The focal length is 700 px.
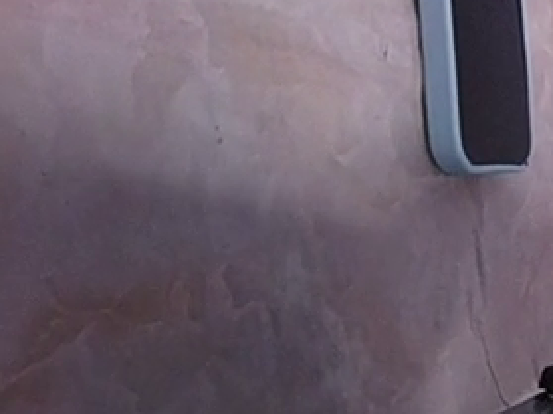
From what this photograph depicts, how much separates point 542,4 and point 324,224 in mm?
221

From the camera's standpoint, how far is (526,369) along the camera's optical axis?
0.980 feet

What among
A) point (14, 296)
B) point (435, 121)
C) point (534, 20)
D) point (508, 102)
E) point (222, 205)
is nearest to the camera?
point (14, 296)

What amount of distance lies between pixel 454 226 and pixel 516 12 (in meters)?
0.097

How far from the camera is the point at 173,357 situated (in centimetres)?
14.8

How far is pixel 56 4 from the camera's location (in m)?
0.128

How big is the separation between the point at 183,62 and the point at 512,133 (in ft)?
0.515

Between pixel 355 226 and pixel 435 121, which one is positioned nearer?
pixel 355 226

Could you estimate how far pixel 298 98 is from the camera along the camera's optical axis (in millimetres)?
183

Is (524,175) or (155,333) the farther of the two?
(524,175)

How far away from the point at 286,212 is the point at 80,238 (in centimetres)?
6.1

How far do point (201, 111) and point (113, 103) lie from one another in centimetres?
2.4

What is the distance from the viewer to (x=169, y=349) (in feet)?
0.485

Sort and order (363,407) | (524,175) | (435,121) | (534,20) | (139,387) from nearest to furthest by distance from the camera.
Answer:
1. (139,387)
2. (363,407)
3. (435,121)
4. (524,175)
5. (534,20)

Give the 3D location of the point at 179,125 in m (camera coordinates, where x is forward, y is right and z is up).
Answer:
(0.152, -0.021, 0.018)

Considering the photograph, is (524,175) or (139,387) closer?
(139,387)

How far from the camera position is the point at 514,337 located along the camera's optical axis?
0.287 meters

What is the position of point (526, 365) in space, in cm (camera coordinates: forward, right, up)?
(29.9, 11.2, -7.3)

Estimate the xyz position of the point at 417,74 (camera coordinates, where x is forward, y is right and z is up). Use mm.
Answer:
(230, 47, 45)

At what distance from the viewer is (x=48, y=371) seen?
0.125m

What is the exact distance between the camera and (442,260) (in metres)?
0.240

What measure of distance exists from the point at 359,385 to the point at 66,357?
0.325 ft

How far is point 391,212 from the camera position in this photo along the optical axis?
0.709ft
